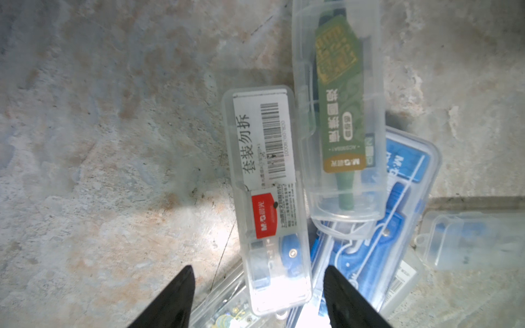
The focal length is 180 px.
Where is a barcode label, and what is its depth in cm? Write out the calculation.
Position in the image: (261, 108)
Edges: (238, 142), (291, 137)
Size in the image = √((291 - 238)² + (142 - 137)²) = 53 px
True size ≈ 3.1 cm
Depth = focal length × true size / size in the image = 180 × 3.1 / 53 = 10.5 cm
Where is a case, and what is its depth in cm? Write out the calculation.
Position in the image: (473, 239)
Edges: (469, 211), (470, 269)
Size in the image = √((470 - 469)² + (269 - 211)²) = 58 px
True size ≈ 4.4 cm
Depth = focal length × true size / size in the image = 180 × 4.4 / 58 = 13.7 cm
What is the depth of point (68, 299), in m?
0.14
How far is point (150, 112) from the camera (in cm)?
11.4
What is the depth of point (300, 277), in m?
0.12
